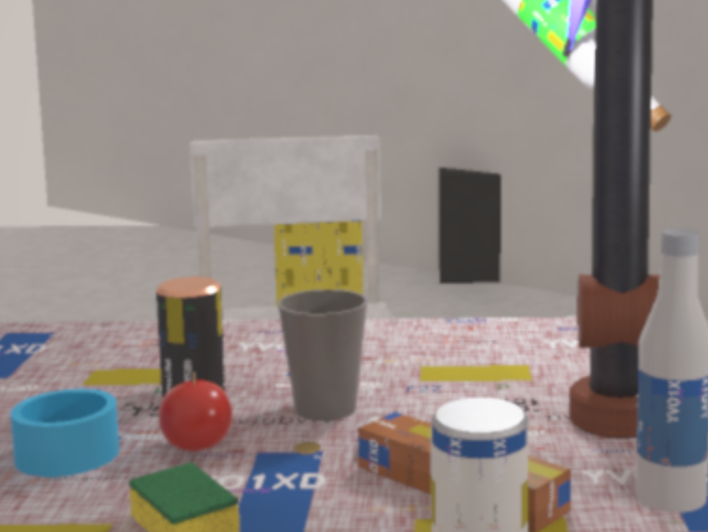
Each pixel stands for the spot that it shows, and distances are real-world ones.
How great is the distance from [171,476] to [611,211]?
459 millimetres

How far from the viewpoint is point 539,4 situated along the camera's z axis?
57.90 inches

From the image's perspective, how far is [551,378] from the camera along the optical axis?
4.048ft

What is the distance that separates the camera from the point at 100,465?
1.06 metres

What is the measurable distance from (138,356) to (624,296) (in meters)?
0.59

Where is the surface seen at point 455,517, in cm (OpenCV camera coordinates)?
(7.6, 18.6, 84.4)

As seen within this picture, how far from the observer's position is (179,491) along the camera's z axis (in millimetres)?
928

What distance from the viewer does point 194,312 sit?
46.03 inches

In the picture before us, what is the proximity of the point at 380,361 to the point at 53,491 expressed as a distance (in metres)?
0.42

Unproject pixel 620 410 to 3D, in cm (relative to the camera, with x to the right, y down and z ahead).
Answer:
(25.4, 13.8, 106.0)

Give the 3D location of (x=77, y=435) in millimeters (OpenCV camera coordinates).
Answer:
(-242, 149, 1038)

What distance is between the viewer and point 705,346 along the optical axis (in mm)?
894

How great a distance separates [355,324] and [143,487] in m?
0.28

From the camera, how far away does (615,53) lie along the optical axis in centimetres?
102.3

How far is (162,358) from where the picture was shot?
3.919ft

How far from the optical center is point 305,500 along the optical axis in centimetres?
97.5

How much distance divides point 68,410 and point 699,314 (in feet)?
1.97
